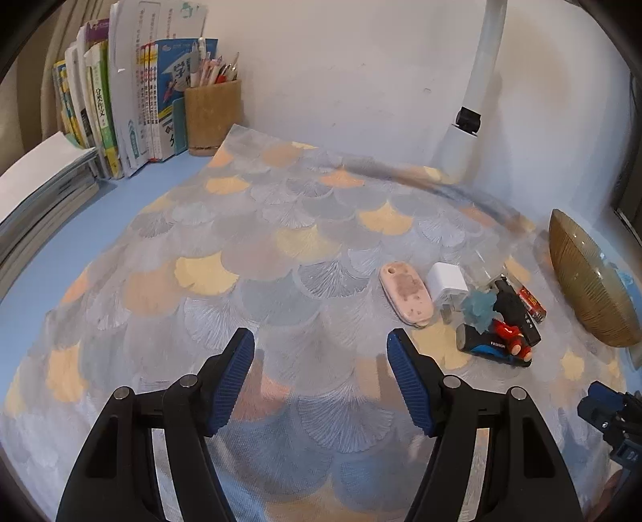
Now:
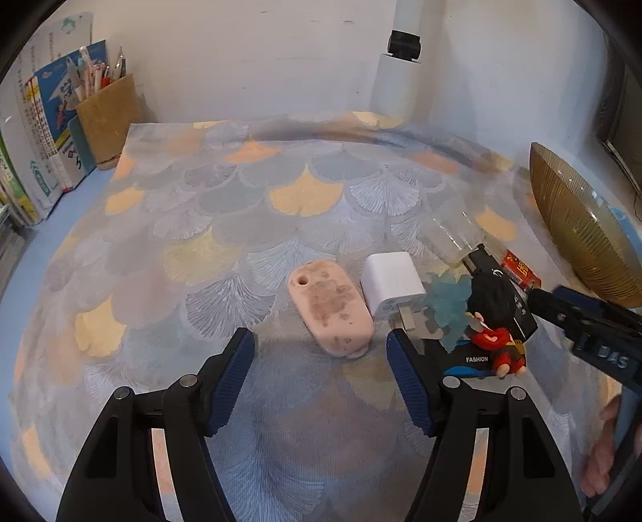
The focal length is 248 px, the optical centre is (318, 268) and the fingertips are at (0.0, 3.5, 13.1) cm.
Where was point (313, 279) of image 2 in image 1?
[398, 271]
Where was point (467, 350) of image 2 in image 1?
[491, 336]
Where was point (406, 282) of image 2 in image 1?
[457, 283]
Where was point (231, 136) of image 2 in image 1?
[326, 162]
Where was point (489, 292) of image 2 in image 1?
[508, 302]
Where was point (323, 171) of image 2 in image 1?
[399, 206]
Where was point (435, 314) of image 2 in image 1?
[473, 308]
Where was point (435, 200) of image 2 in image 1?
[474, 242]
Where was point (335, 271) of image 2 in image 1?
[411, 270]
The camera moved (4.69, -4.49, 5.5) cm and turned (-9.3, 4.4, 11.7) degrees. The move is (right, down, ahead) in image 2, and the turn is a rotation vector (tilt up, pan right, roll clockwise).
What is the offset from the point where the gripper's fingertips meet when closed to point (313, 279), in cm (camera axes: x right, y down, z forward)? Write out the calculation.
Same point in image 1: (398, 271)
Lens distortion: small
Corrected for the turn = (398, 271) rotated by (9.3, -4.4, -11.7) degrees = (374, 217)
Shift in y = 217 − 279 = -62 px
Pixels from centre = 217 − 268 = -51 px
Depth = (focal length × move down − pixels from centre × move ahead) / shift = (248 × (-4.49) − (-51) × 5.5) / (-62) = (-1113.52 − (-280.5)) / (-62) = -833.02 / (-62) = 13.4 cm
Right of the camera = (x − centre x) × depth / focal length = (313 − 318) × 13.4 / 248 = -0.3 cm
Down from the camera = (y − centre y) × depth / focal length = (279 − 268) × 13.4 / 248 = 0.6 cm
From the fingertips = (right, down, depth) − fingertips = (-0.3, 0.6, 13.4) − (0.0, 3.5, 13.1) = (-0.3, -2.9, 0.3) cm
Between the fingers? no
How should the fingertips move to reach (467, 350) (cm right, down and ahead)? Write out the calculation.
Same point in image 1: (491, 336)
Lens distortion: large, but it mostly cancels out here
Corrected for the turn = (491, 336) rotated by (9.3, -4.4, -11.7) degrees = (467, 260)
Shift in y = 260 − 350 = -90 px
Pixels from centre = 260 − 268 = -8 px
Depth = (focal length × move down − pixels from centre × move ahead) / shift = (248 × (-4.49) − (-8) × 5.5) / (-90) = (-1113.52 − (-44)) / (-90) = -1069.52 / (-90) = 11.9 cm
Right of the camera ≈ 8.6 cm
Down from the camera ≈ 4.7 cm
From the fingertips = (right, down, depth) − fingertips = (8.6, 4.7, 11.9) − (0.0, 3.5, 13.1) = (8.6, 1.2, -1.2) cm
Between the fingers? no
